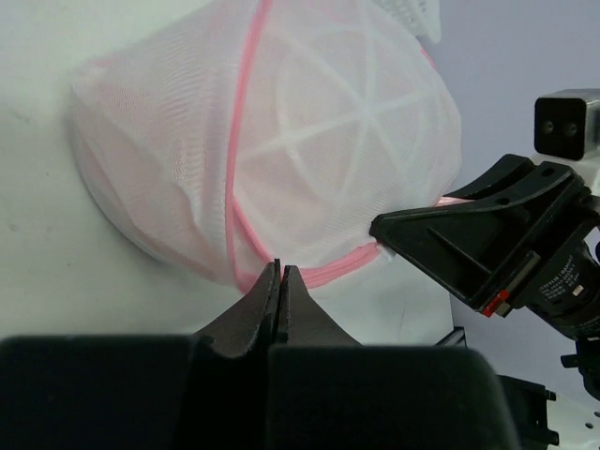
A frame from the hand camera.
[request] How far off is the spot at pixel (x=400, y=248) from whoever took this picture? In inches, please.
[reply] 8.6 in, roughly.
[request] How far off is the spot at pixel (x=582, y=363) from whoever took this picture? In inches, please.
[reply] 10.8 in, roughly.
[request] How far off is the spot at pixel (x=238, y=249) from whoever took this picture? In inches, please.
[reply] 6.3 in, roughly.
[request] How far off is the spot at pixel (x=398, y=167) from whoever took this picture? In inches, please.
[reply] 8.0 in, roughly.
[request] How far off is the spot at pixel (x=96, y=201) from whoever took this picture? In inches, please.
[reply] 7.6 in, roughly.
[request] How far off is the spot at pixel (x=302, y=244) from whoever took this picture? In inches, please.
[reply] 7.1 in, roughly.
